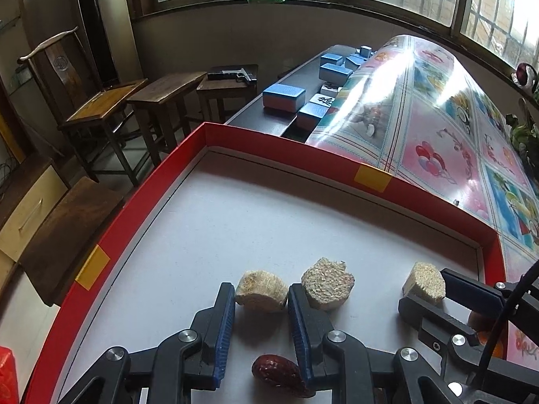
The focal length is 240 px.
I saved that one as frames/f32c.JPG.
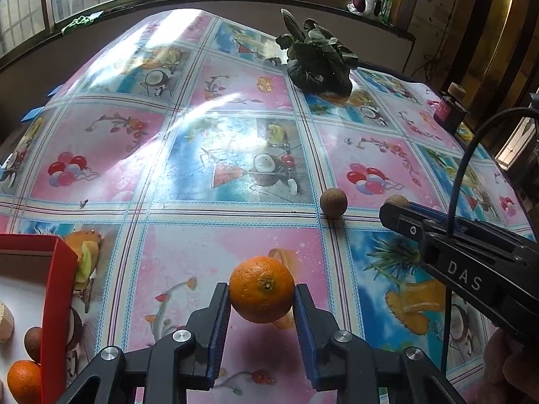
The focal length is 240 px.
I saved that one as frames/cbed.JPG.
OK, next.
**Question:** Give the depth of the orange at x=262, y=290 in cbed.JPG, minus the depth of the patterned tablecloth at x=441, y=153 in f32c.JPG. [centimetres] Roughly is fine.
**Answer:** -10 cm

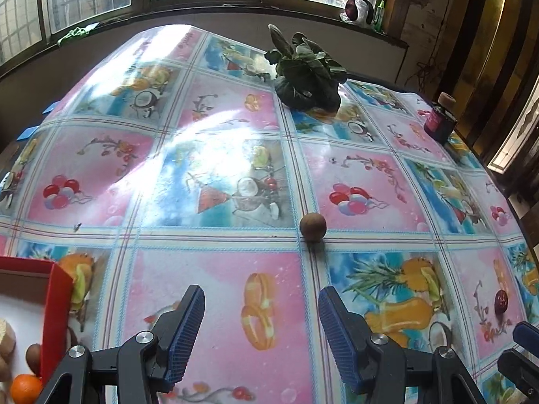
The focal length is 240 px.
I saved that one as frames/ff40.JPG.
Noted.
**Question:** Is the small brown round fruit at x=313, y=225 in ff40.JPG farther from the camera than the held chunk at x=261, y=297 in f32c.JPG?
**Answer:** yes

